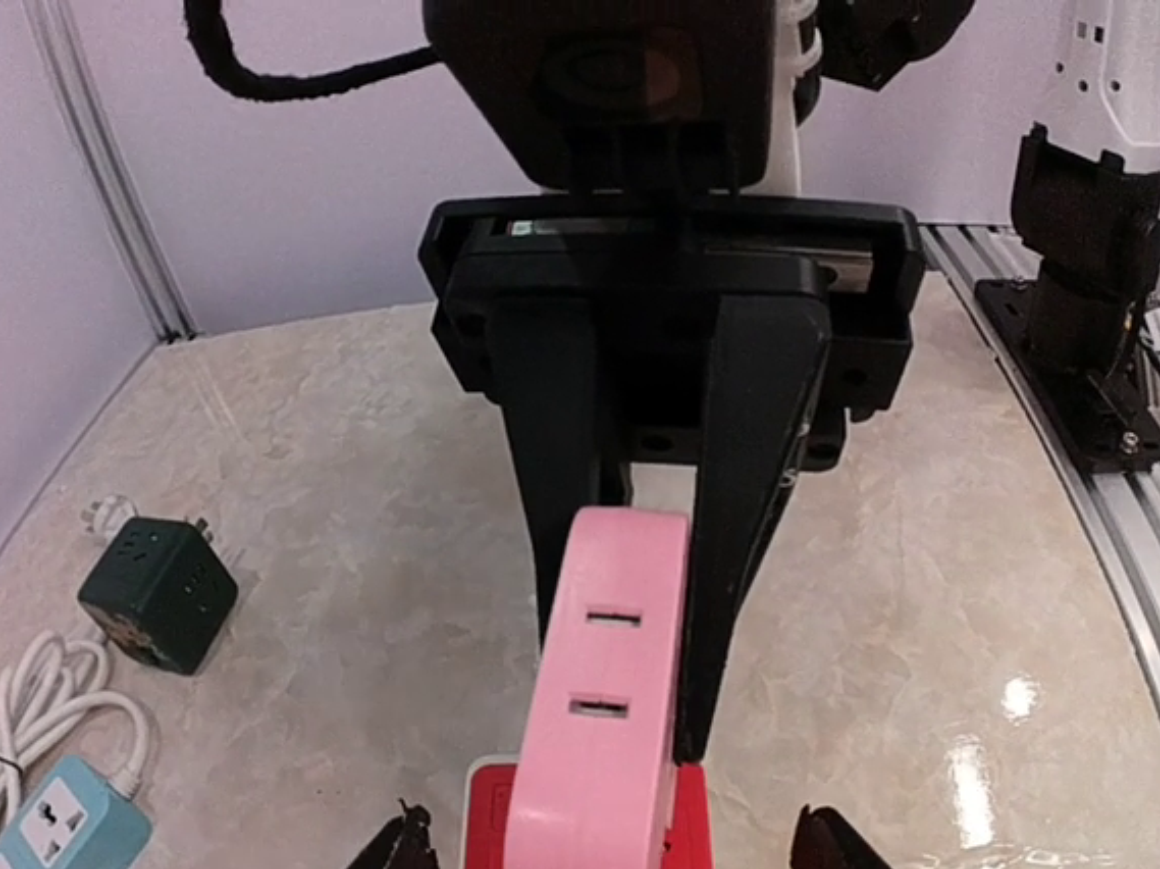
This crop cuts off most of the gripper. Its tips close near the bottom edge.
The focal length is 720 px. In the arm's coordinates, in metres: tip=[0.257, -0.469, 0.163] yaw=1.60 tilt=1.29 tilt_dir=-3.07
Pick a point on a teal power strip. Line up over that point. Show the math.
Teal power strip: pixel (74, 841)
Going straight down, the gripper lands at: (612, 847)
Error right in the picture ≈ -0.243 m
Error up in the picture ≈ 0.029 m
Picture right, in the arm's axes = (cos(yaw), sin(yaw)) = (cos(1.60), sin(1.60)) = (-0.029, 1.000)
Picture up, in the arm's axes = (-sin(yaw), cos(yaw)) = (-1.000, -0.029)
Move = error right × picture right + error up × picture up = -0.243 × (-0.029, 1.000) + 0.029 × (-1.000, -0.029) = (-0.022, -0.244) m
New position = tip + move = (0.257, -0.469) + (-0.022, -0.244) = (0.235, -0.713) m
Length of the move = √((-0.022)² + (-0.244)²) = 0.245 m
Lined up before the move (within 0.02 m)? 0.245 ≥ 0.02, so no
